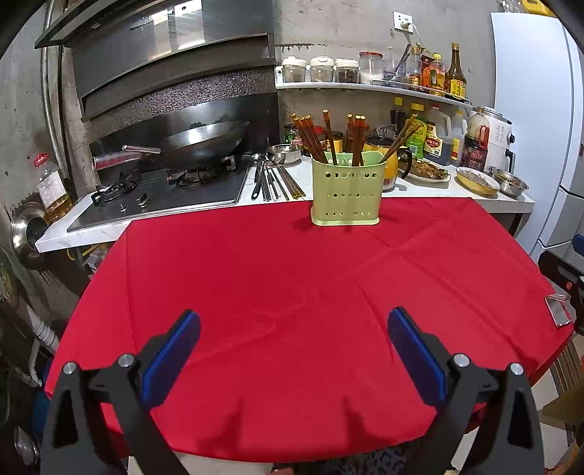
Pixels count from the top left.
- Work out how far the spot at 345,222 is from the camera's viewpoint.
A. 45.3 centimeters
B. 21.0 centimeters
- A
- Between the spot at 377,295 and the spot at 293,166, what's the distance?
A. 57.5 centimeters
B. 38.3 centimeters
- A
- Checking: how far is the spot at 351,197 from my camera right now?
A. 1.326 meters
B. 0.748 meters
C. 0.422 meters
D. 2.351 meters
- C
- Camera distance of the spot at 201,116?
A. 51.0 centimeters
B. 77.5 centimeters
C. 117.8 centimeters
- B
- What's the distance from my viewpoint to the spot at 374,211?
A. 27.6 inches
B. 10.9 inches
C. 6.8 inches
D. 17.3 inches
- D
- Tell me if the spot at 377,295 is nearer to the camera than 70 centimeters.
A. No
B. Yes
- B
